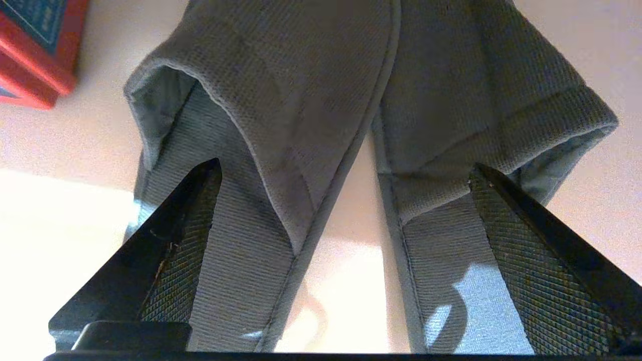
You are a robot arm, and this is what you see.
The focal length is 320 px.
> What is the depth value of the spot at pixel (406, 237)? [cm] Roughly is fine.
18 cm or so.
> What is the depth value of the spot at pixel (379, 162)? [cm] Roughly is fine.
18 cm or so.
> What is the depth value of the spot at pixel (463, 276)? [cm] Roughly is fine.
17 cm or so.
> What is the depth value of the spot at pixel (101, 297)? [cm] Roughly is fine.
6 cm or so.
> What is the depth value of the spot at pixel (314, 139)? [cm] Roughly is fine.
15 cm or so.
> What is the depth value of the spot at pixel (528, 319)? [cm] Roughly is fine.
9 cm or so.
